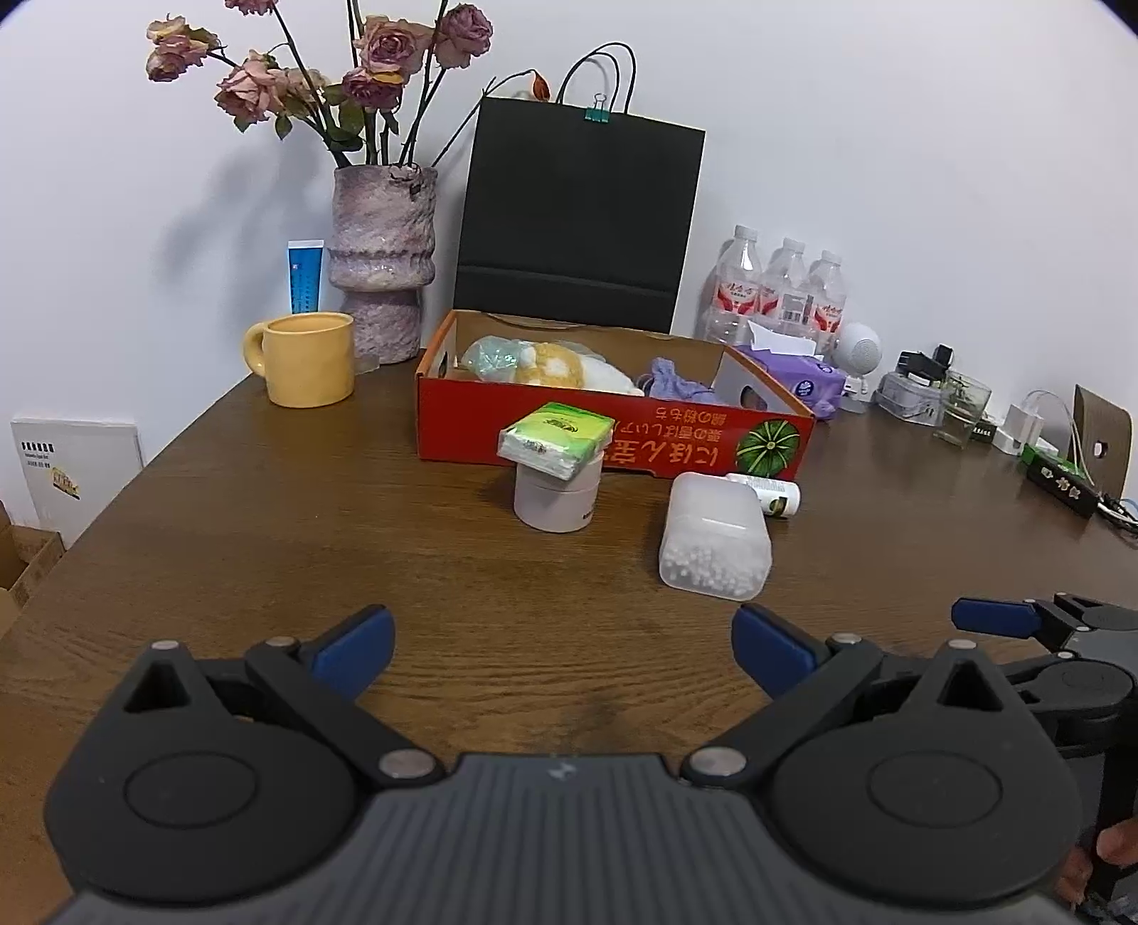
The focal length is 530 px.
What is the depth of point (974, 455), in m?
0.664
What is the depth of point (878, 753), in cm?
5.4
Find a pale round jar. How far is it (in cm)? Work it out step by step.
Pixel: (557, 499)
Endpoints: (513, 493), (597, 493)
Size in pixels = 597 − 513 = 84 px
Real size ≈ 5.5 cm
Depth = focal length × real size / size in pixels = 530 × 5.5 / 84 = 34.7 cm
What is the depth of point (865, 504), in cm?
45.4
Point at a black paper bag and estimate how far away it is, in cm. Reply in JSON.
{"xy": [577, 221], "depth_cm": 54.0}
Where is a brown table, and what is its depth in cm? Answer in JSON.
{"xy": [285, 556], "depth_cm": 28.9}
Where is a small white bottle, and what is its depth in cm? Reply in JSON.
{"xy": [772, 493], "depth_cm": 39.1}
